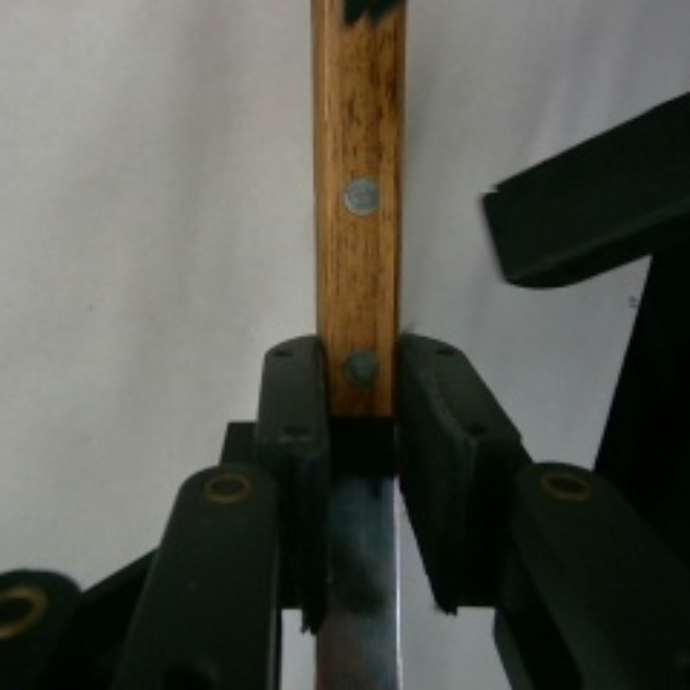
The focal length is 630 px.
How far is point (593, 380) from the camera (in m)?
0.174
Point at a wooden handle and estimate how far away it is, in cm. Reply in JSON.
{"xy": [355, 50], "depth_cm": 8.5}
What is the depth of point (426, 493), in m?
0.080
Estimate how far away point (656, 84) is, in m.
0.183
